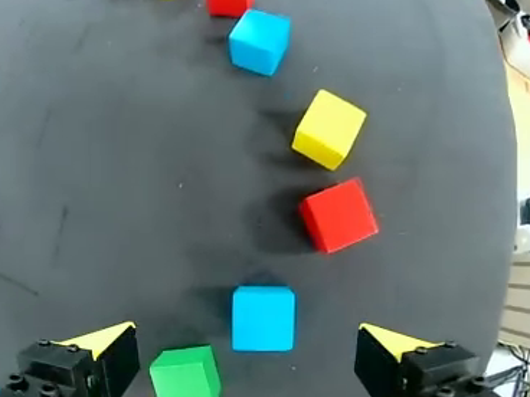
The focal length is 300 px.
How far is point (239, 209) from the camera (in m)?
0.180
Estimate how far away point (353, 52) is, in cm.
19.0
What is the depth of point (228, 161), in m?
0.183
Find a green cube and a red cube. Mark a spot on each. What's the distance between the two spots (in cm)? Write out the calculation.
Green cube: at (185, 373), depth ≈ 14.1 cm
Red cube: at (339, 217), depth ≈ 14.7 cm
Offset across the image ≈ 11.2 cm
Depth offset = 14.7 - 14.1 = 0.6 cm
Total distance = √(offset across the image² + depth offset²) = √(11.2² + 0.6²) = 11.2 cm
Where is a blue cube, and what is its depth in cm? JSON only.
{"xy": [258, 39], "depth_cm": 16.1}
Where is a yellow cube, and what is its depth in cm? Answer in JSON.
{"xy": [329, 125], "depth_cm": 15.2}
